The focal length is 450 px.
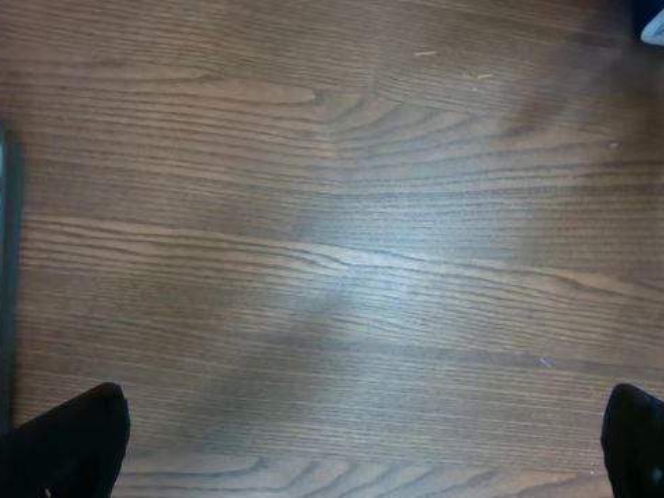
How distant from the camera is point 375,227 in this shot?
13.94 inches

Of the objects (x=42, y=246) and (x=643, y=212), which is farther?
(x=643, y=212)

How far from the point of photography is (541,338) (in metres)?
0.354

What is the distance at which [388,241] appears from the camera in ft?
1.160

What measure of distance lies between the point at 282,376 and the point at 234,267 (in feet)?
0.296

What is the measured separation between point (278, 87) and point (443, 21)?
15.1cm

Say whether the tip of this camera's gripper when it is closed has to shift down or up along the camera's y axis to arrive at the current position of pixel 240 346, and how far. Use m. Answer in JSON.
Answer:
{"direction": "down", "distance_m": 0.039}

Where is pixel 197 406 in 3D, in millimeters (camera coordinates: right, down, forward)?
(-99, 116, 336)

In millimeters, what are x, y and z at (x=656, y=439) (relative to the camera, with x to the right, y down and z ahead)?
(55, 32, 71)

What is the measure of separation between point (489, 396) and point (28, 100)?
419 millimetres

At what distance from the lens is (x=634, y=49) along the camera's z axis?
0.382 meters

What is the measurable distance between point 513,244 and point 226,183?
23.5 centimetres

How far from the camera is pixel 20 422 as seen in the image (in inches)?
12.96

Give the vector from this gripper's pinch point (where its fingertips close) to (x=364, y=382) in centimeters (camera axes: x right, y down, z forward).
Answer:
(2.0, 6.8, 24.9)

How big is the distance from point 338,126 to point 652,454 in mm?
320

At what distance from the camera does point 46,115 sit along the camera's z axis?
0.348 m

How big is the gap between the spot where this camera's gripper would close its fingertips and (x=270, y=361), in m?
0.256

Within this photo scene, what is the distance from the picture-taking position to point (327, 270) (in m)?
0.349

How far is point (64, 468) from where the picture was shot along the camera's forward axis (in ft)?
0.253

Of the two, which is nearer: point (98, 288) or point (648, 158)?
point (98, 288)

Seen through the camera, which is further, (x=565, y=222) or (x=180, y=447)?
(x=565, y=222)

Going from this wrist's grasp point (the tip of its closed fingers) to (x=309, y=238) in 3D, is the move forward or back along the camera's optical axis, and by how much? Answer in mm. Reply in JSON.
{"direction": "forward", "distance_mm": 255}

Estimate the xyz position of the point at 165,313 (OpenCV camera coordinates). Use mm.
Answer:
(-123, 48, 340)

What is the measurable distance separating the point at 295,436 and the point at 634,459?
0.291m

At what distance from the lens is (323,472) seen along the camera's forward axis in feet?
1.105
